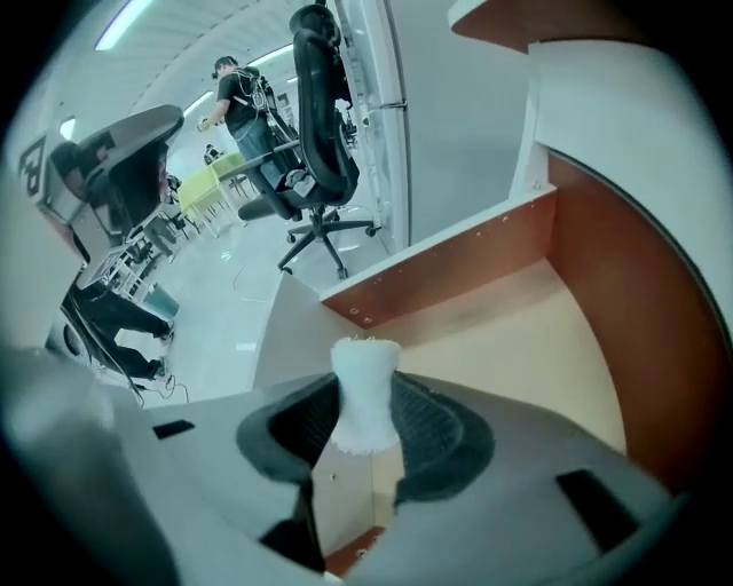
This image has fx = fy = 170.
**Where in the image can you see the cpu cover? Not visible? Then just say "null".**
null

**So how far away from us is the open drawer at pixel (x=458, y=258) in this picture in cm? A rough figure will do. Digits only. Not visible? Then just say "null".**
15

